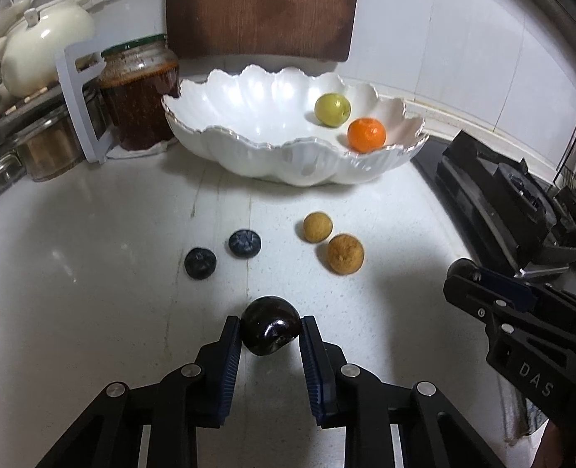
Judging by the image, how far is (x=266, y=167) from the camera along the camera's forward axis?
7.23 inches

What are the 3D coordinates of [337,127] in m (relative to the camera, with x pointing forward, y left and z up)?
(0.322, -0.068, 0.146)

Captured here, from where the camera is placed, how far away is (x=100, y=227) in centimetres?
18.6

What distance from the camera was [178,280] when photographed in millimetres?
160

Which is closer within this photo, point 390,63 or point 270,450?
point 270,450

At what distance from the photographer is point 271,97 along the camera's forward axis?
1.136ft

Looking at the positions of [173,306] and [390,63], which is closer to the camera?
[173,306]

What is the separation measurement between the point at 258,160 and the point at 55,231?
0.219 metres

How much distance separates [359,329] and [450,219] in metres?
0.175

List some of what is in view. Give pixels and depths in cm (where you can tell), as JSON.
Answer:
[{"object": "wooden cutting board", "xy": [260, 14]}, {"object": "dark plum", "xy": [269, 326], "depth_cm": 10.8}, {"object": "white teapot", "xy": [44, 42]}, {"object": "green fruit", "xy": [332, 108], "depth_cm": 29.8}, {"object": "white scalloped bowl", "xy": [273, 159], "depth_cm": 17.3}, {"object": "sauce jar", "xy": [140, 96], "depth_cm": 22.1}]

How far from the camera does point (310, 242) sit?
0.192 metres

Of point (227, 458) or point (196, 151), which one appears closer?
point (227, 458)

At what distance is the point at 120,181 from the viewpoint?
0.233 meters

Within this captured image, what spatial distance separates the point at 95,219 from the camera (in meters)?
0.192

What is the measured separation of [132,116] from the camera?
23.4 cm

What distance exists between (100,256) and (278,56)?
37.0 cm

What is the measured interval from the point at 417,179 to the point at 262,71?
10.66 inches

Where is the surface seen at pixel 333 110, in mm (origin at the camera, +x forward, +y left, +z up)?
(299, -60, 160)
